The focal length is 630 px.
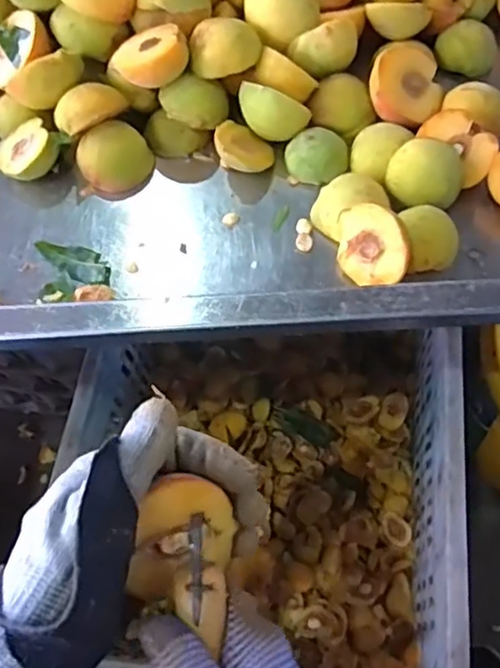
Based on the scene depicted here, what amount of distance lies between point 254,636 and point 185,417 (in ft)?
1.483

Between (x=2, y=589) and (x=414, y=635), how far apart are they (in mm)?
472

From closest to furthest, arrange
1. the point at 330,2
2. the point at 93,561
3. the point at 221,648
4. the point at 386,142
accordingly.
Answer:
the point at 93,561 < the point at 221,648 < the point at 386,142 < the point at 330,2

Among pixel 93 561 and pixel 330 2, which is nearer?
pixel 93 561

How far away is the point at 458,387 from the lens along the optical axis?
1.872 feet

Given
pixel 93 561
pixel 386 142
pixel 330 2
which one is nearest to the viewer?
pixel 93 561

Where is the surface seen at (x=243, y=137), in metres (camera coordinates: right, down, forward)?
(-0.006, -0.170, 0.545)

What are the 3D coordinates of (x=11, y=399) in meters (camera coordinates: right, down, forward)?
(-0.335, 0.092, 0.907)

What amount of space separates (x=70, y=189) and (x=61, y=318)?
17.2 centimetres

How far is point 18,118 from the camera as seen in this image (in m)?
0.578

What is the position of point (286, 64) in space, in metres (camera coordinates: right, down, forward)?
(0.031, -0.229, 0.532)

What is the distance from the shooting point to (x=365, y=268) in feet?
1.555

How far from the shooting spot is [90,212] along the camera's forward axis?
1.816 feet

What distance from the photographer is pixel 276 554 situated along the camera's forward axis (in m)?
0.664

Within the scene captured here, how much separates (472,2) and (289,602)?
1.990 ft

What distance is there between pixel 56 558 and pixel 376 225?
1.013 ft

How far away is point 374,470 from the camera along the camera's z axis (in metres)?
0.703

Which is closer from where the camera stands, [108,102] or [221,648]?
[221,648]

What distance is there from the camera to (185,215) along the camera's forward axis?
0.545m

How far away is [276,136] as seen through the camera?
539 millimetres

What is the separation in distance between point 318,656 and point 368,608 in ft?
0.219

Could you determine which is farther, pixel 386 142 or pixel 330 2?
pixel 330 2

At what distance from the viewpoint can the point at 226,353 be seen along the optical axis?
31.49 inches
